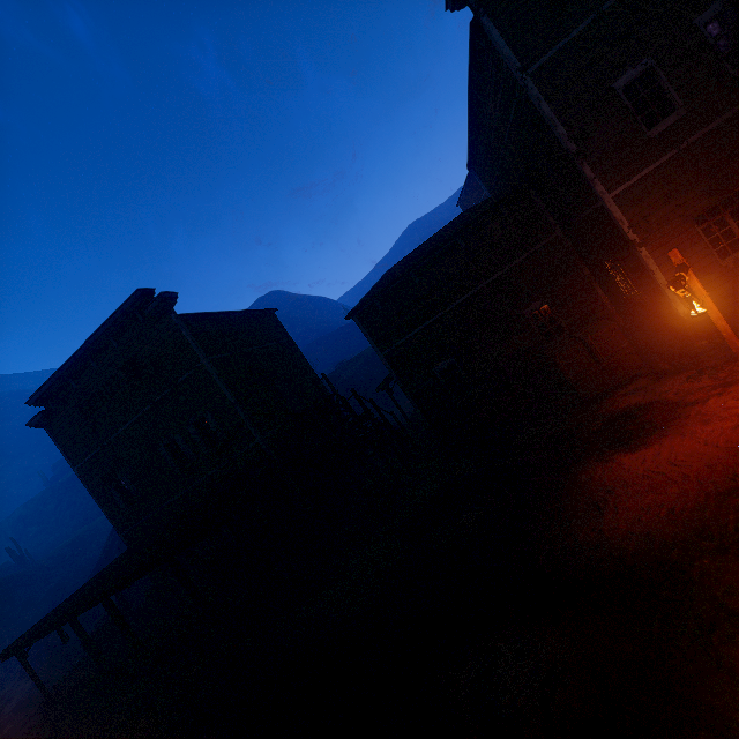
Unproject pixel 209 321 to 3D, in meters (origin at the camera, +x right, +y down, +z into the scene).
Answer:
(-7.35, -2.20, 16.98)

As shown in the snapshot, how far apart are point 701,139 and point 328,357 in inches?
2568

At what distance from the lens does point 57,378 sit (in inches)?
674

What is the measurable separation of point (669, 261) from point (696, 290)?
314cm

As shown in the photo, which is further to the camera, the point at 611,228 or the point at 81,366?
the point at 81,366

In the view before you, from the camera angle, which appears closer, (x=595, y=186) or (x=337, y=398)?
(x=595, y=186)

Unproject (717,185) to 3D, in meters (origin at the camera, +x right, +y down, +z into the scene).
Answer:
(8.89, -4.70, 9.44)

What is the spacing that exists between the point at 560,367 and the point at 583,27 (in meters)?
9.09

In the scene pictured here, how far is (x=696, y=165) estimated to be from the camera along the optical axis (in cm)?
947

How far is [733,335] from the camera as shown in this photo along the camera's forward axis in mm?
7461

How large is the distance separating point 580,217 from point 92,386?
21.1 m

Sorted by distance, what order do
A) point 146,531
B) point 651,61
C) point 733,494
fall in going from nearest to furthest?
point 733,494 → point 651,61 → point 146,531

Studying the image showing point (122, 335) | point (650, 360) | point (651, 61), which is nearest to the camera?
point (651, 61)

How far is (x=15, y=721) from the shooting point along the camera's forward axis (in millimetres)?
19750

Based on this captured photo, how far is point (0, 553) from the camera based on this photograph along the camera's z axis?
65.5 meters

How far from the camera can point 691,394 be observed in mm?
8883

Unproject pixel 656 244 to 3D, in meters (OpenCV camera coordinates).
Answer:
(7.75, -3.38, 9.98)

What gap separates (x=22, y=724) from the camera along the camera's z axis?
60.3 feet

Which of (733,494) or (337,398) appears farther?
(337,398)

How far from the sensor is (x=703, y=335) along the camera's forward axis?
33.4 feet

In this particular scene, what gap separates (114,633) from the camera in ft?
59.9

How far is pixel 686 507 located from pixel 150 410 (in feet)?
59.9

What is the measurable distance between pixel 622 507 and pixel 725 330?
4.21m
